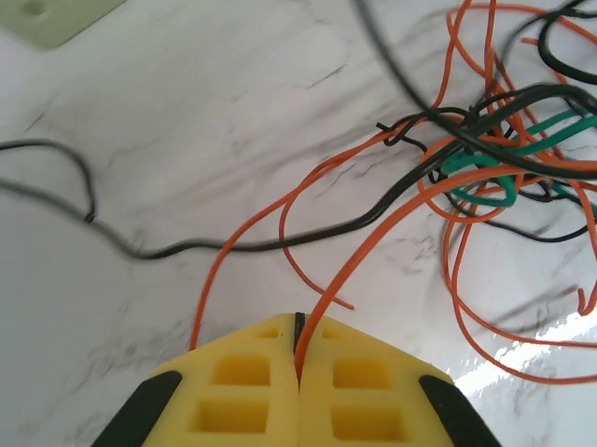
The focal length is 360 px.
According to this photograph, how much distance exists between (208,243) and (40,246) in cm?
7.4

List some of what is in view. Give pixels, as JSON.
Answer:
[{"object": "cables", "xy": [494, 158]}]

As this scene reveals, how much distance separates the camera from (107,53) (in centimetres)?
15.6

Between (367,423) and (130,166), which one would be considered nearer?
(367,423)

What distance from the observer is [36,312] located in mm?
153

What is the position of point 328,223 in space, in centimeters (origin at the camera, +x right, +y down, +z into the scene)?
(1.3, 0.0, 14.5)

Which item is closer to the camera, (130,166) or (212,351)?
(212,351)

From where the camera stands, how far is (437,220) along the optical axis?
0.465ft

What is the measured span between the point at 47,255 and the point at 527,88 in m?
0.208

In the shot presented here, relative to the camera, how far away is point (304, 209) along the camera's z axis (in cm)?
14.6

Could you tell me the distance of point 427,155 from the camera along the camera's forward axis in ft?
0.463

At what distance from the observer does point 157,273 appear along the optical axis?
150mm

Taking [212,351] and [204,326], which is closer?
[212,351]

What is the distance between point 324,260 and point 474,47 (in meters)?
0.104

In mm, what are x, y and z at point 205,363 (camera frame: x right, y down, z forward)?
(-17, 27, 68)

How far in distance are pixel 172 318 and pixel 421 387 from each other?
11.3cm

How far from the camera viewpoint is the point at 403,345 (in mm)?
141

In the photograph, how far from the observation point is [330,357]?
7.1cm
